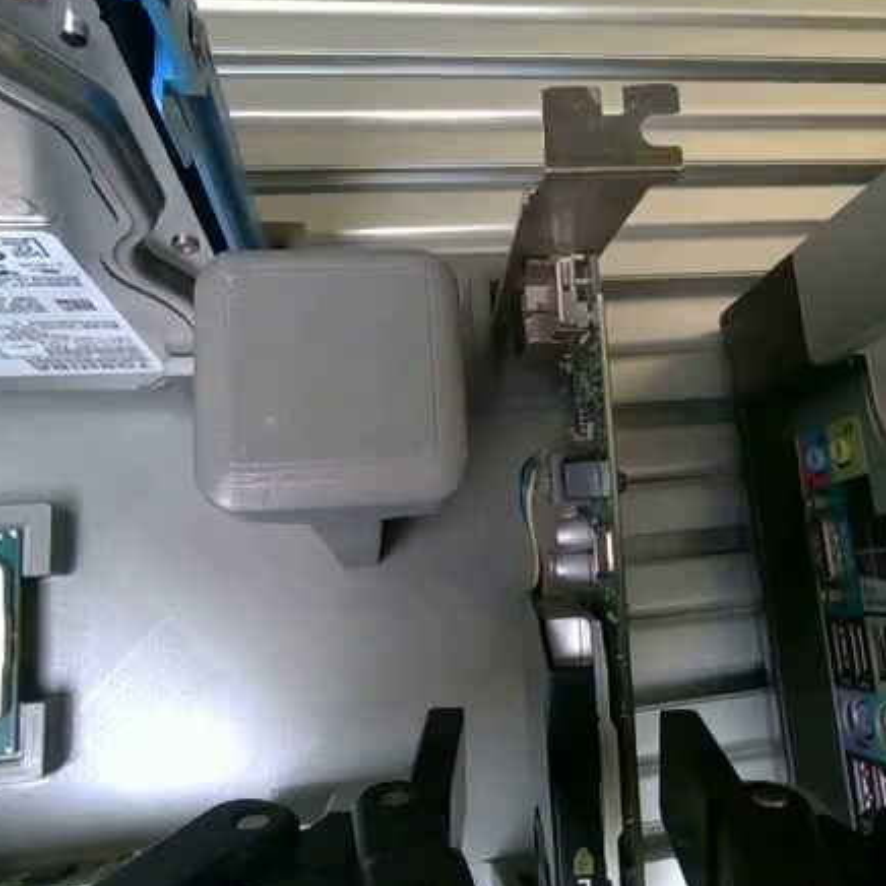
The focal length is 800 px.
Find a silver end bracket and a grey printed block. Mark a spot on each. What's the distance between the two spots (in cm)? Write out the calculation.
Silver end bracket: pixel (592, 163), depth ≈ 10.7 cm
Grey printed block: pixel (328, 395), depth ≈ 8.2 cm
Gap across the image ≈ 4.4 cm
Depth gap = 10.7 - 8.2 = 2.5 cm
Distance = √(gap across the image² + depth gap²) = √(4.4² + 2.5²) = 5.1 cm
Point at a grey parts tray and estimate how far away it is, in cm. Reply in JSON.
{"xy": [204, 630], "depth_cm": 20.5}
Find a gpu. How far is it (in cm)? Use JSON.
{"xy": [592, 488], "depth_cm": 14.7}
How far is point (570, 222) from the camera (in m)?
0.126
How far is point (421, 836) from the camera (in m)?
0.092
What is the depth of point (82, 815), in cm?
19.2
